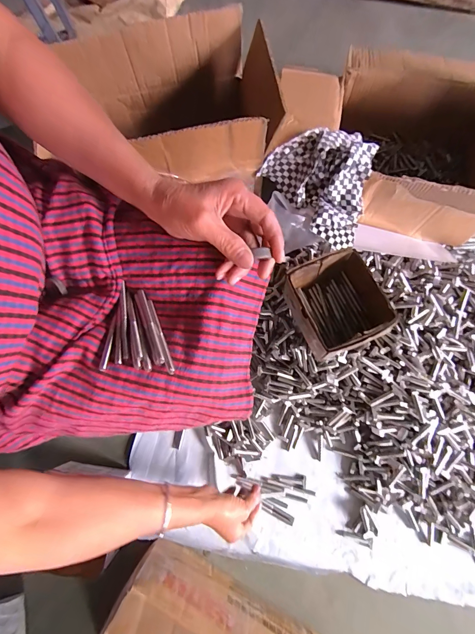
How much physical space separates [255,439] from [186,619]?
27.4cm

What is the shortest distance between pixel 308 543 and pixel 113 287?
1.875 ft

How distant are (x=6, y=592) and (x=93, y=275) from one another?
2.136 ft

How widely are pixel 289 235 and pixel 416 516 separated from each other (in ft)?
1.91

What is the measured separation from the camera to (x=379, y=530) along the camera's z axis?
574mm

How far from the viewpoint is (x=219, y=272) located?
306 millimetres

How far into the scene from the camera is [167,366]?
0.29 meters

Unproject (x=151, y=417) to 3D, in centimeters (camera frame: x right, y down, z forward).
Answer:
(-9.1, 10.6, 32.6)

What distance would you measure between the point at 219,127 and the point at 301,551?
73.7 centimetres

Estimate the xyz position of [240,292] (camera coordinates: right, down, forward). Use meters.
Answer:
(0.003, -0.026, 0.330)

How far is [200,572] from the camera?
1.671ft

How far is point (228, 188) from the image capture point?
27.5cm

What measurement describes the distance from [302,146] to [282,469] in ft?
1.97

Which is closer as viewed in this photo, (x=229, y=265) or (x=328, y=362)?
(x=229, y=265)

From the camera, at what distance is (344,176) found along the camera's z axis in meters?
0.54

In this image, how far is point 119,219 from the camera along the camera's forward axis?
335 millimetres

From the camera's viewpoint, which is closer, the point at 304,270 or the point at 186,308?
the point at 186,308

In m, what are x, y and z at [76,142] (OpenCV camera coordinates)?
(-0.150, -0.163, 0.288)

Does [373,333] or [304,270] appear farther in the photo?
[304,270]

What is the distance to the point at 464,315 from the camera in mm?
586

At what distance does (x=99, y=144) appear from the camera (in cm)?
28.4

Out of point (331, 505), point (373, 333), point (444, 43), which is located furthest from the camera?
point (444, 43)

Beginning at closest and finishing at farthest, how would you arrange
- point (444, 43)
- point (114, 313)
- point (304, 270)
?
1. point (114, 313)
2. point (304, 270)
3. point (444, 43)
